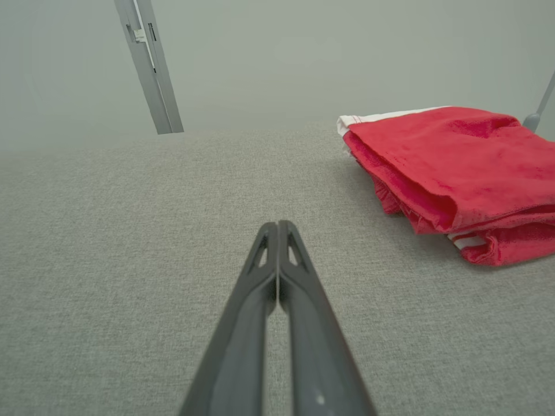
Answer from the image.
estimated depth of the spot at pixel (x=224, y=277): 20.7 cm
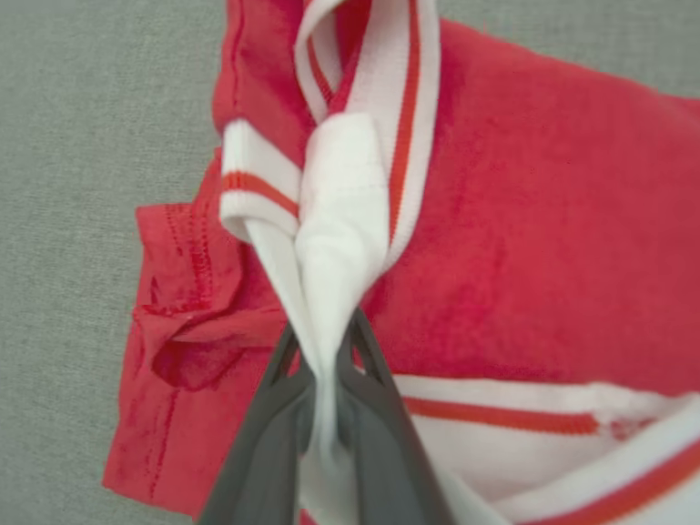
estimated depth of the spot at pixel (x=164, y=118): 21.5 cm
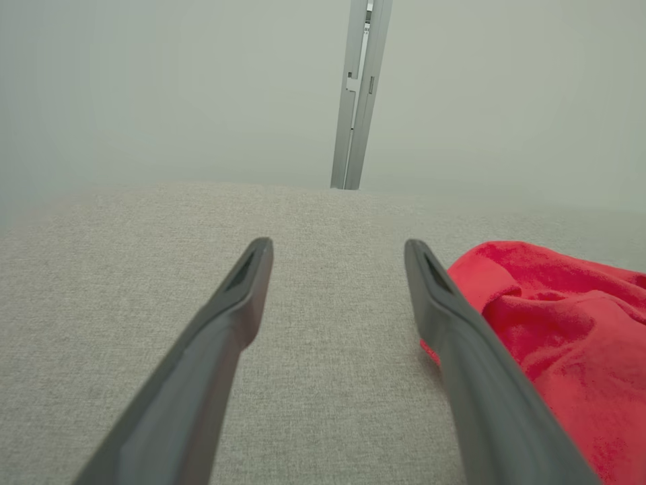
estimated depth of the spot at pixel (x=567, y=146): 79.8 cm
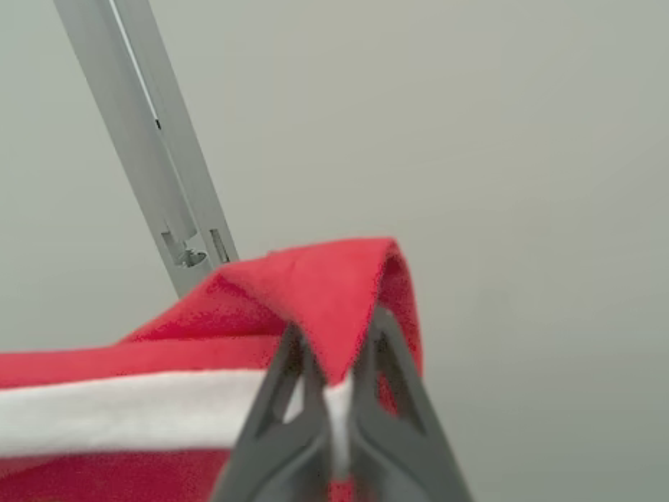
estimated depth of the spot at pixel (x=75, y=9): 49.5 cm
